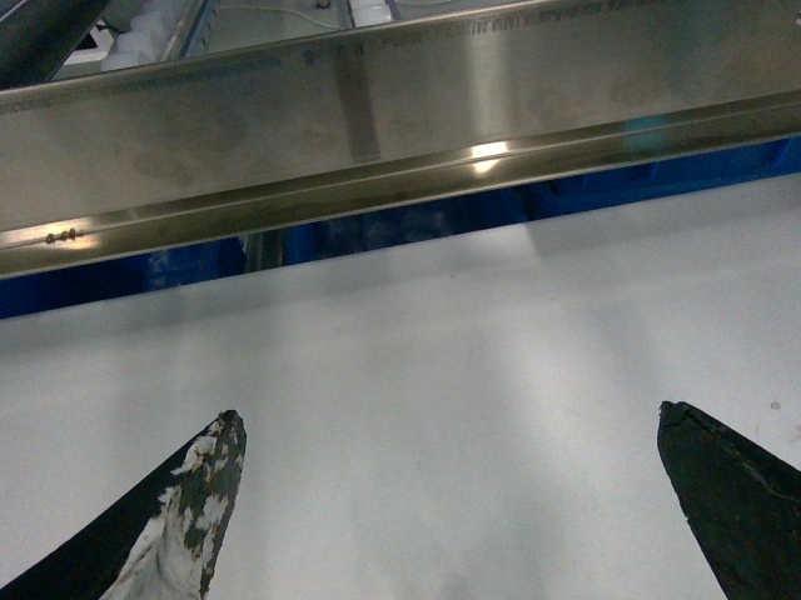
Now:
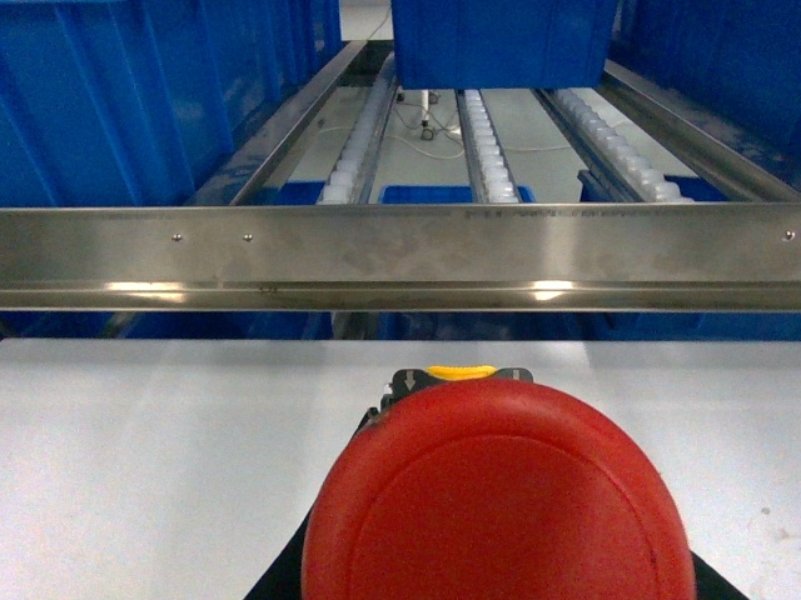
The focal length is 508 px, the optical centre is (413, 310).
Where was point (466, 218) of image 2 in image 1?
[307, 64]
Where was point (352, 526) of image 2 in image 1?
moved
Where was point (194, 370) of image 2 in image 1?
[5, 365]
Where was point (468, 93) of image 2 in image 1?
out of view
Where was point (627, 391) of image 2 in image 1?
[589, 280]
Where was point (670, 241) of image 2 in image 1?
[632, 53]
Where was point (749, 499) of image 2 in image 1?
[756, 394]
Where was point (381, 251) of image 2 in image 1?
[191, 146]
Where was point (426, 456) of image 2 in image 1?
moved
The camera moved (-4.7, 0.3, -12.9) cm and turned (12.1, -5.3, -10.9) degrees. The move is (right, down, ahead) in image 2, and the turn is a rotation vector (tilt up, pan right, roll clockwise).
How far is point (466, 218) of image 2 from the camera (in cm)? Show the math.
Same point in image 1: (307, 64)
Lens distortion: small
Without the rotation = (307, 64) rotated by (-12.1, 5.3, 10.9) degrees = (396, 178)
Shift in x = 396 − 466 = -70 px
Pixels from centre = 396 − 413 = -17 px
Depth = (focal length × move right − pixels from centre × move ahead) / shift = (508 × (-4.7) − (-17) × (-12.9)) / (-70) = (-2387.6 − 219.3) / (-70) = -2606.9 / (-70) = 37.2 cm
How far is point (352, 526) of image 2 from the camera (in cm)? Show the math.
Same point in image 1: it moved, so can't triangulate
Estimated depth ≈ 6.8 cm
